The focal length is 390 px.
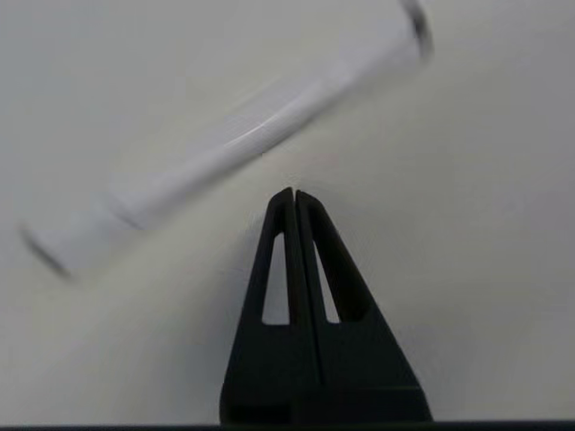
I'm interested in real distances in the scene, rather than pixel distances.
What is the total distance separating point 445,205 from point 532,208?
1.17 inches

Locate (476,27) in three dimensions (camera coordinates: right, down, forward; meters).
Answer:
(0.064, -0.064, 0.136)

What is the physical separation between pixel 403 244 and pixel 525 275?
44 millimetres

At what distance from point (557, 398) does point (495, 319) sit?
37mm

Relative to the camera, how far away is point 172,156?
14.5 centimetres

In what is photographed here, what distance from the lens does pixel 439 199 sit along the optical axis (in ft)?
0.461

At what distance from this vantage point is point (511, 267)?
0.141 metres

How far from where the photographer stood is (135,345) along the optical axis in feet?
0.498

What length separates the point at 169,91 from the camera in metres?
0.143

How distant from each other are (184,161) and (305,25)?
6.6cm

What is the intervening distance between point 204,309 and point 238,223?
0.119 ft

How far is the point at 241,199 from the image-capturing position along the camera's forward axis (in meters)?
0.145

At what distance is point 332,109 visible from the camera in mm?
141

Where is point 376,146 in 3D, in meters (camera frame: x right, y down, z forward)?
(0.032, -0.025, 0.141)

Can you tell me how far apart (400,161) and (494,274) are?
5.3 cm

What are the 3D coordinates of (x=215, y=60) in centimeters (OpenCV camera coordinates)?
(-2.7, -5.7, 14.2)

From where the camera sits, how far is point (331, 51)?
139 millimetres

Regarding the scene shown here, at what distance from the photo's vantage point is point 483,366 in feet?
0.472
